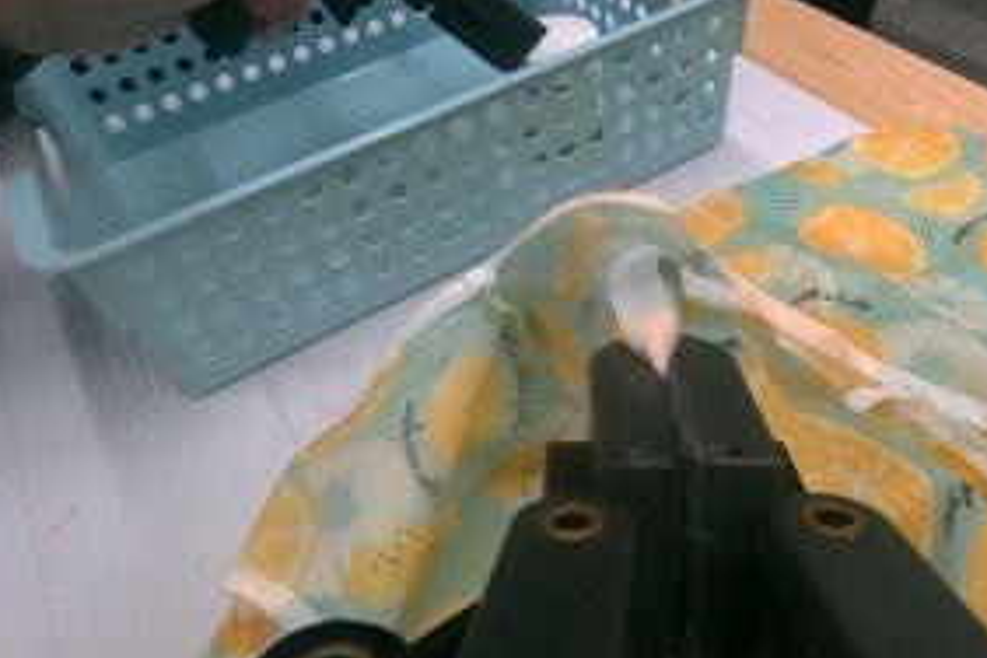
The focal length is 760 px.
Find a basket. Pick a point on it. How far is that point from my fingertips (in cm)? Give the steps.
Where the fingertips would meet: pixel (646, 400), depth ≈ 11.2 cm
Basket: pixel (250, 190), depth ≈ 24.8 cm
Ahead = object depth − fingertip depth = 24.8 − 11.2 = 13.6 cm
Right of the fingertips ≈ -11.9 cm
Down from the fingertips ≈ -6.1 cm
Distance = √(ahead² + right² + down²) = √(13.6² + (-11.9)² + (-6.1)²) = 19.1 cm
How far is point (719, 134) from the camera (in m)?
0.366
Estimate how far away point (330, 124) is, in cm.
41.5
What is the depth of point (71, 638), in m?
0.241
